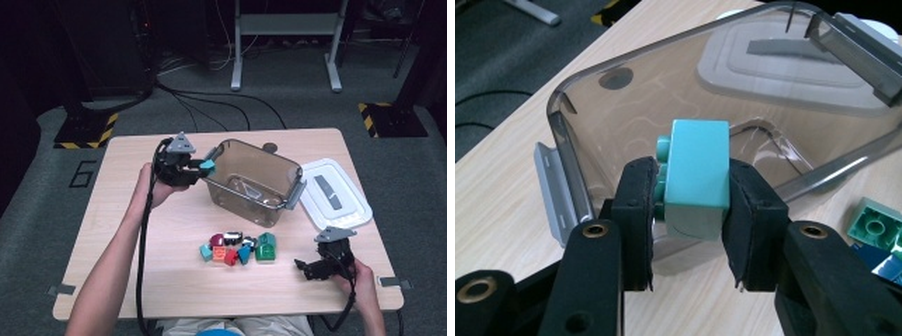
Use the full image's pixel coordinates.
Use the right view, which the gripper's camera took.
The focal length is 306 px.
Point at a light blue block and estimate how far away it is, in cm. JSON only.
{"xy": [697, 174], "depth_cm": 9.7}
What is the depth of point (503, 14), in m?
1.789
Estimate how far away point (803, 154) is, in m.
0.330
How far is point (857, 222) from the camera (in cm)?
27.6
